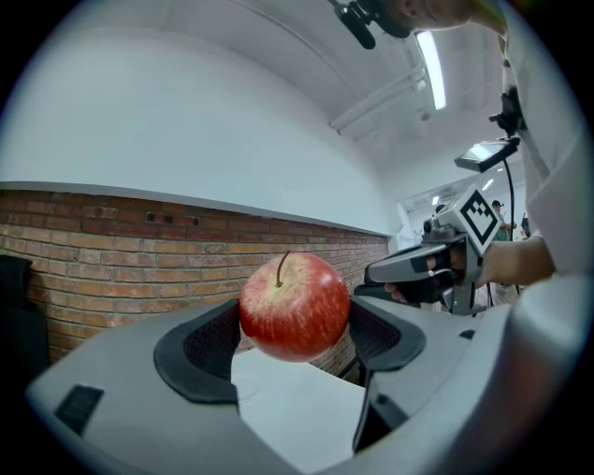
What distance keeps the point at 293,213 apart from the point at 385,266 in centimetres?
62.9

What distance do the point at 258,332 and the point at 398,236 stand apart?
3046mm

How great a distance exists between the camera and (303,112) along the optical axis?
3.622 feet

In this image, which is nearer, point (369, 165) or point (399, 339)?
point (399, 339)

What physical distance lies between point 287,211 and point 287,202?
55 millimetres

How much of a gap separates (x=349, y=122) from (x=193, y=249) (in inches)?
83.10

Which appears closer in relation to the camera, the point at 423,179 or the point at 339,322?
the point at 339,322

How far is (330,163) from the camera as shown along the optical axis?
3.915ft

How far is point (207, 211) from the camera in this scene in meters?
0.57

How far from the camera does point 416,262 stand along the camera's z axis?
0.12 metres

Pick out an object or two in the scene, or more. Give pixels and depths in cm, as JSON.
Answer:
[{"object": "apple", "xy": [295, 307], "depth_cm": 6.5}]

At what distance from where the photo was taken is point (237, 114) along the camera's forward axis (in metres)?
0.59

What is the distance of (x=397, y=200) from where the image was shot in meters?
2.46

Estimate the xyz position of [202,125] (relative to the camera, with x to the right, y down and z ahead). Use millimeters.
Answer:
(-426, -503, 460)

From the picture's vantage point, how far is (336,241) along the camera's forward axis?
4.039ft

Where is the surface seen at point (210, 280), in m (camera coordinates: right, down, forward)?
(-0.371, 0.184, 0.535)

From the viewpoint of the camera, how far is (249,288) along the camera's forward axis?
0.262 ft

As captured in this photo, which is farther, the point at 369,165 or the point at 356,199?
the point at 369,165
